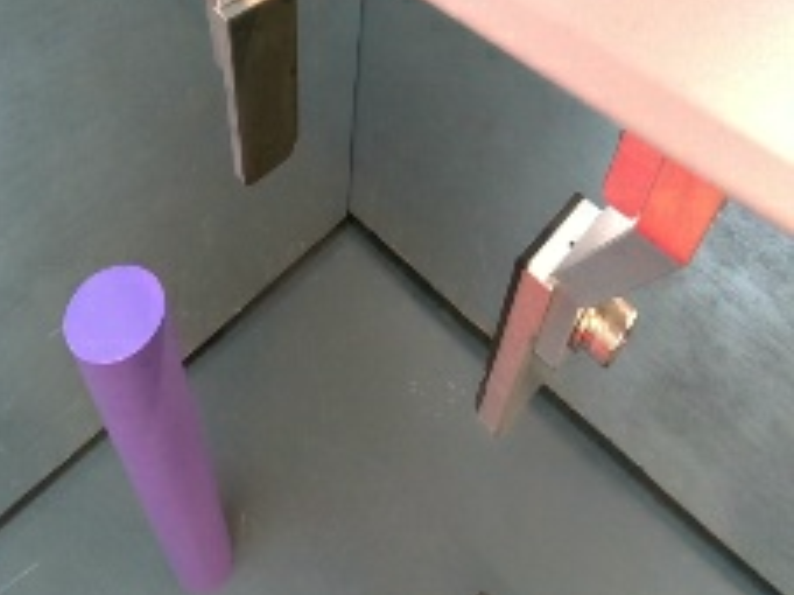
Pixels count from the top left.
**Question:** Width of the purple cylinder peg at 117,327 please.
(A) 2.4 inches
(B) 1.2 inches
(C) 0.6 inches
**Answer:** (B)

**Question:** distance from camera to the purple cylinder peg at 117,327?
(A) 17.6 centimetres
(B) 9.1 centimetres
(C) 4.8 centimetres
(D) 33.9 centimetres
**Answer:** (A)

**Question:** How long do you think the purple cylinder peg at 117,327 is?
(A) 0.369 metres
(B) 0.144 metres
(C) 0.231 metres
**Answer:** (B)

